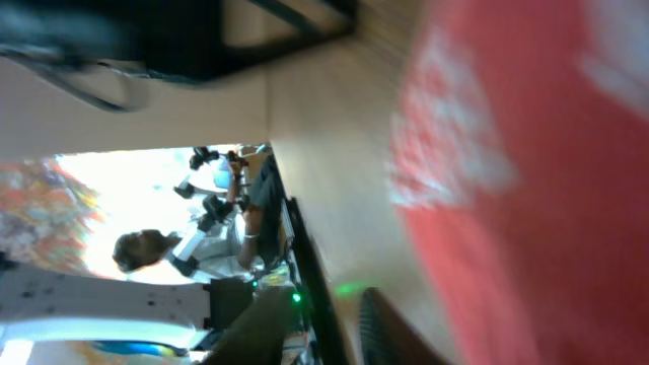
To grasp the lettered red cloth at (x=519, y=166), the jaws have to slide right.
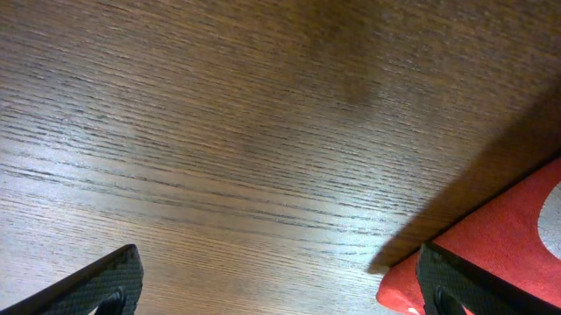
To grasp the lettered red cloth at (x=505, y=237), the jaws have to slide right.
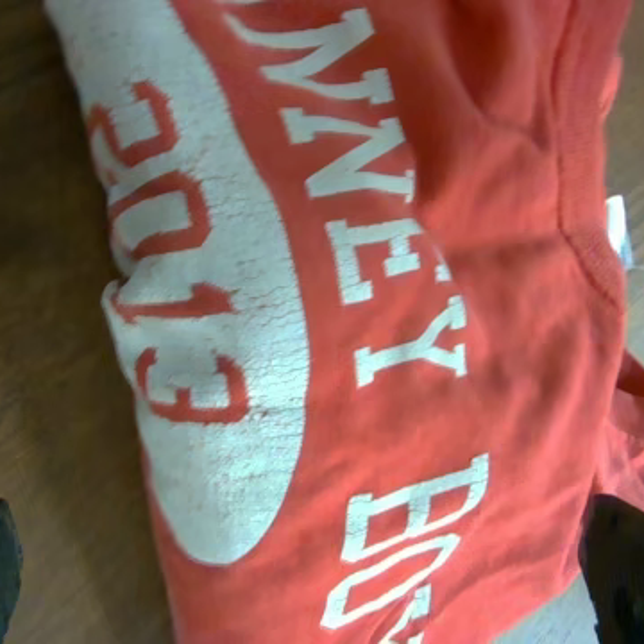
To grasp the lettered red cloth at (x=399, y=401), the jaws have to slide right.
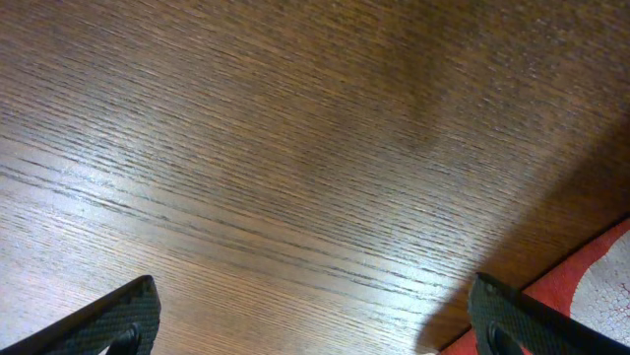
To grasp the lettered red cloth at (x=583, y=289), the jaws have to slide right.
